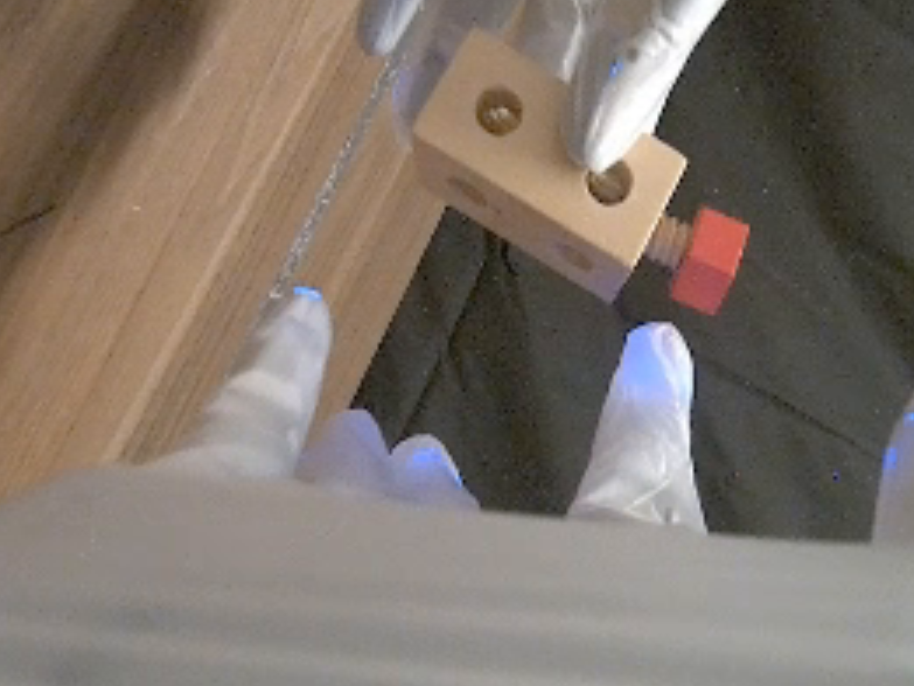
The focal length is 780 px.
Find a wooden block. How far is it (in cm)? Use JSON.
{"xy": [495, 166], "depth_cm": 18.9}
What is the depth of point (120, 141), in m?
0.260
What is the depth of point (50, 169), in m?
0.236
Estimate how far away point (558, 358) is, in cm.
71.1
